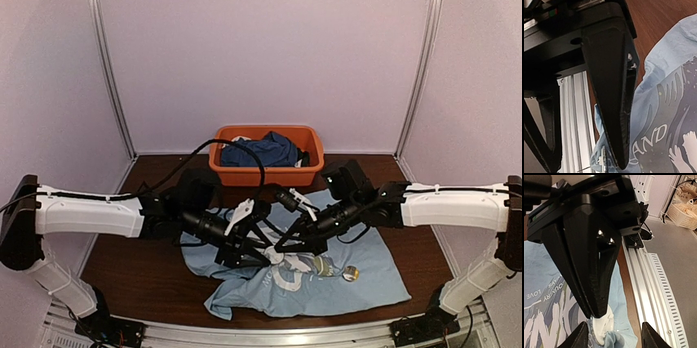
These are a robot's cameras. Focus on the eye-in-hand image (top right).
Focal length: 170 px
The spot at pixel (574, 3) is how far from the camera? 8.5cm
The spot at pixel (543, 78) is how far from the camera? 12.4cm
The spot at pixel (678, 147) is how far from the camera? 22.2cm
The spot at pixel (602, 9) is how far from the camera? 7.7cm
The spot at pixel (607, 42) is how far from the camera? 7.5cm
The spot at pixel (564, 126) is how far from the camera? 37.3cm
